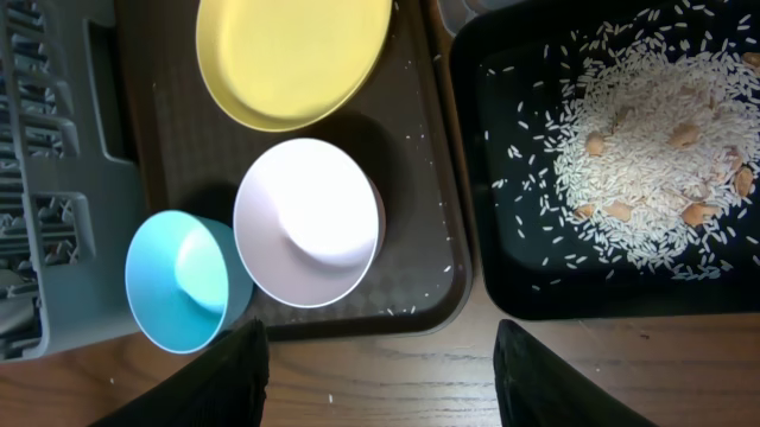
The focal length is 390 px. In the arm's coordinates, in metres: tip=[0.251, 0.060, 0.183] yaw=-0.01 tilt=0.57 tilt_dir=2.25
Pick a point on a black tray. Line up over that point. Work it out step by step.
Black tray: pixel (500, 42)
Going straight down, the gripper lands at: (479, 263)
Gap right in the picture ≈ 0.014 m
Gap up in the picture ≈ 0.148 m
Picture right, in the arm's axes = (cos(yaw), sin(yaw)) = (cos(-0.01), sin(-0.01)) = (1.000, -0.010)
Picture up, in the arm's axes = (-sin(yaw), cos(yaw)) = (0.010, 1.000)
Move = gap right × picture right + gap up × picture up = 0.014 × (1.000, -0.010) + 0.148 × (0.010, 1.000) = (0.015, 0.148) m
New position = tip + move = (0.251, 0.060) + (0.015, 0.148) = (0.266, 0.208) m
Distance to move = √(0.015² + 0.148²) = 0.149 m
Already lined up (within 0.02 m)? 0.149 ≥ 0.02, so no
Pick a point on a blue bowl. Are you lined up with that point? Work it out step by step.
Blue bowl: pixel (185, 274)
Going straight down, the gripper lands at: (479, 263)
Gap right in the picture ≈ -0.274 m
Gap up in the picture ≈ -0.027 m
Picture right, in the arm's axes = (cos(yaw), sin(yaw)) = (cos(-0.01), sin(-0.01)) = (1.000, -0.010)
Picture up, in the arm's axes = (-sin(yaw), cos(yaw)) = (0.010, 1.000)
Move = gap right × picture right + gap up × picture up = -0.274 × (1.000, -0.010) + (-0.027) × (0.010, 1.000) = (-0.274, -0.024) m
New position = tip + move = (0.251, 0.060) + (-0.274, -0.024) = (-0.023, 0.036) m
Distance to move = √((-0.274)² + (-0.024)²) = 0.275 m
Lined up (within 0.02 m)? 0.275 ≥ 0.02, so no
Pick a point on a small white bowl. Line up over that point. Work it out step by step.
Small white bowl: pixel (306, 217)
Going straight down, the gripper lands at: (479, 263)
Gap right in the picture ≈ -0.138 m
Gap up in the picture ≈ 0.030 m
Picture right, in the arm's axes = (cos(yaw), sin(yaw)) = (cos(-0.01), sin(-0.01)) = (1.000, -0.010)
Picture up, in the arm's axes = (-sin(yaw), cos(yaw)) = (0.010, 1.000)
Move = gap right × picture right + gap up × picture up = -0.138 × (1.000, -0.010) + 0.030 × (0.010, 1.000) = (-0.138, 0.031) m
New position = tip + move = (0.251, 0.060) + (-0.138, 0.031) = (0.113, 0.091) m
Distance to move = √((-0.138)² + 0.031²) = 0.141 m
Already lined up (within 0.02 m)? 0.141 ≥ 0.02, so no
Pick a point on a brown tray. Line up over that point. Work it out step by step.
Brown tray: pixel (198, 150)
Going straight down, the gripper lands at: (479, 263)
Gap right in the picture ≈ -0.261 m
Gap up in the picture ≈ 0.092 m
Picture right, in the arm's axes = (cos(yaw), sin(yaw)) = (cos(-0.01), sin(-0.01)) = (1.000, -0.010)
Picture up, in the arm's axes = (-sin(yaw), cos(yaw)) = (0.010, 1.000)
Move = gap right × picture right + gap up × picture up = -0.261 × (1.000, -0.010) + 0.092 × (0.010, 1.000) = (-0.260, 0.095) m
New position = tip + move = (0.251, 0.060) + (-0.260, 0.095) = (-0.009, 0.155) m
Distance to move = √((-0.260)² + 0.095²) = 0.277 m
Already lined up (within 0.02 m)? 0.277 ≥ 0.02, so no
